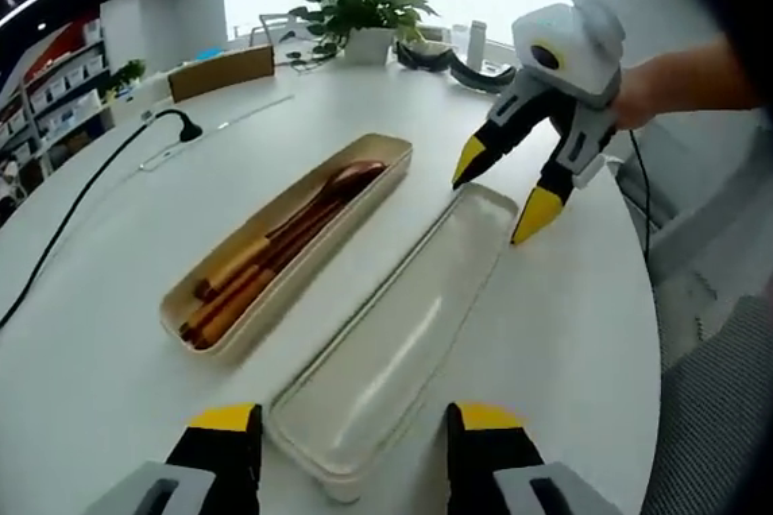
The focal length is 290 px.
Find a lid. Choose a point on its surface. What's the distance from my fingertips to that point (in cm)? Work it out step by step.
Where the fingertips would meet: pixel (359, 385), depth ≈ 12.4 cm
Lid: pixel (337, 417), depth ≈ 11.8 cm
Ahead = object depth - fingertip depth = 11.8 - 12.4 = -0.6 cm
Right of the fingertips ≈ -1.0 cm
Down from the fingertips ≈ 1.4 cm
Distance = sqrt(ahead^2 + right^2 + down^2) = sqrt((-0.6)^2 + (-1.0)^2 + 1.4^2) = 1.8 cm
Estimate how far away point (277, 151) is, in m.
0.28
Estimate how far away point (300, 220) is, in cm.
18.3
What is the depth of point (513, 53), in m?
1.39
